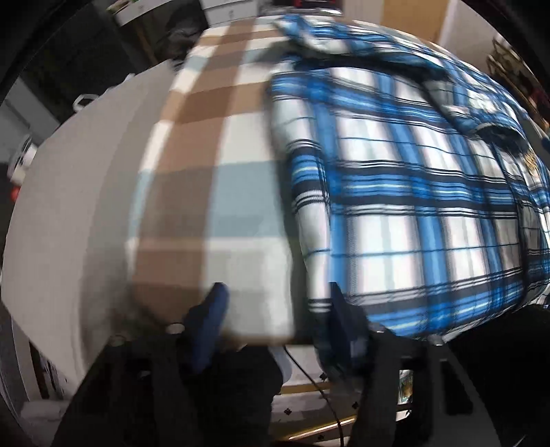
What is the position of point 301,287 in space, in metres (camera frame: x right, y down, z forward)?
(0.015, 0.029, 0.116)

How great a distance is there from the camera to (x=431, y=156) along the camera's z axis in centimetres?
12.9

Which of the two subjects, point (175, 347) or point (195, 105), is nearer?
point (175, 347)

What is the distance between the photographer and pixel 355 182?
0.126 meters

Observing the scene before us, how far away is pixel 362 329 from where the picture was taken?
7.3 cm

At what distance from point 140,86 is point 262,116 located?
0.148m

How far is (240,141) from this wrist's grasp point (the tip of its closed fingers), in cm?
11.2

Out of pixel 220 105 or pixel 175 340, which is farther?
pixel 220 105

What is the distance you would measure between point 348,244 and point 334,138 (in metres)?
0.080

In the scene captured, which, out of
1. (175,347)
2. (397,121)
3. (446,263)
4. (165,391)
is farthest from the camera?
(397,121)

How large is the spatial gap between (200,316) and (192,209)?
80 mm

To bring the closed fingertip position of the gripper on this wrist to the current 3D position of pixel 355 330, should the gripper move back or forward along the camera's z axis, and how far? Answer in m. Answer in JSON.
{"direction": "back", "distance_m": 0.058}

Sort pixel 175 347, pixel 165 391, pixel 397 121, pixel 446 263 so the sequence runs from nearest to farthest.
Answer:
pixel 165 391, pixel 175 347, pixel 446 263, pixel 397 121

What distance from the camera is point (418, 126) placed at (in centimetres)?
14.0

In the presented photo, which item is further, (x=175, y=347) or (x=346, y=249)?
(x=346, y=249)

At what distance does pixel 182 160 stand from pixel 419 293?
7.54 inches

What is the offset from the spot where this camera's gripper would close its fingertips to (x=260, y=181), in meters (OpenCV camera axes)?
(-0.010, -0.070, 0.007)

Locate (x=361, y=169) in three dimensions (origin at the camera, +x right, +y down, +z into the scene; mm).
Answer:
(58, -44, 129)

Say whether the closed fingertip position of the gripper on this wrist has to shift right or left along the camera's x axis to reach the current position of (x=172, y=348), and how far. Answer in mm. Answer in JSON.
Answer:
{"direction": "left", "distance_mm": 37}

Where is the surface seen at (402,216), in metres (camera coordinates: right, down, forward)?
(0.080, -0.012, 0.116)

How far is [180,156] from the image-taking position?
15.1 centimetres

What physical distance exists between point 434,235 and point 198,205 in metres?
0.161

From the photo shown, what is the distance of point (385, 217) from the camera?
11.7 centimetres

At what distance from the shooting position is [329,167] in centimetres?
13.0

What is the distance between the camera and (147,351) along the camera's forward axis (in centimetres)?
5.9

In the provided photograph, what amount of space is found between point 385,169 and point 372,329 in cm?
10.6

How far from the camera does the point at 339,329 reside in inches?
3.13
